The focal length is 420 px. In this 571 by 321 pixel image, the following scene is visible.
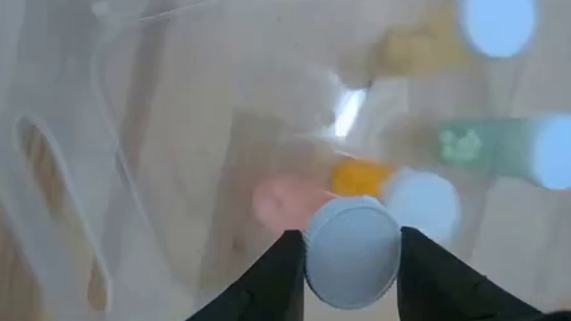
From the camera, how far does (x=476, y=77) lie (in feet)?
0.68

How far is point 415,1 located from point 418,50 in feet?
0.09

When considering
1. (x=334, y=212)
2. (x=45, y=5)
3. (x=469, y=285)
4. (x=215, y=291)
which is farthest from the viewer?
(x=215, y=291)

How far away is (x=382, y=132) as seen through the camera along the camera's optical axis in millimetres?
200

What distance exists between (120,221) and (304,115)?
0.09 metres

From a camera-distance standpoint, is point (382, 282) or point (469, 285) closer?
point (469, 285)

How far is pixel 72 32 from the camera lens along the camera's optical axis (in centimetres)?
17.2

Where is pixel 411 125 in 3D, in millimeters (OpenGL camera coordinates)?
(61, 17, -202)

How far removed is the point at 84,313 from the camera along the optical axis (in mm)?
182

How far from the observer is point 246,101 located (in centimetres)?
18.7

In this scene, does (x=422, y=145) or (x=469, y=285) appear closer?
(x=469, y=285)

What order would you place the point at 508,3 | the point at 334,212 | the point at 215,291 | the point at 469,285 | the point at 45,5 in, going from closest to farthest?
1. the point at 469,285
2. the point at 334,212
3. the point at 508,3
4. the point at 45,5
5. the point at 215,291

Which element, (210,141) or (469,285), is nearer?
(469,285)

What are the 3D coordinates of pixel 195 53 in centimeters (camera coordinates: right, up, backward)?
(-3.8, 4.6, -18.1)

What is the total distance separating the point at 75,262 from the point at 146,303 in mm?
35

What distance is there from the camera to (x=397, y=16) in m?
0.20

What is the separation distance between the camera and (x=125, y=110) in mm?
178

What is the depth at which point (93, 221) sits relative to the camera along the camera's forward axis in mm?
180

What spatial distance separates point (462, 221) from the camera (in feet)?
0.70

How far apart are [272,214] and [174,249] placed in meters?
0.05

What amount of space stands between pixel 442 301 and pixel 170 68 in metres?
0.15

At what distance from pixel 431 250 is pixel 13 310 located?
0.18 m

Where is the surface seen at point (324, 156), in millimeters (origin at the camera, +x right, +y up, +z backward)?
(18, 2, -195)
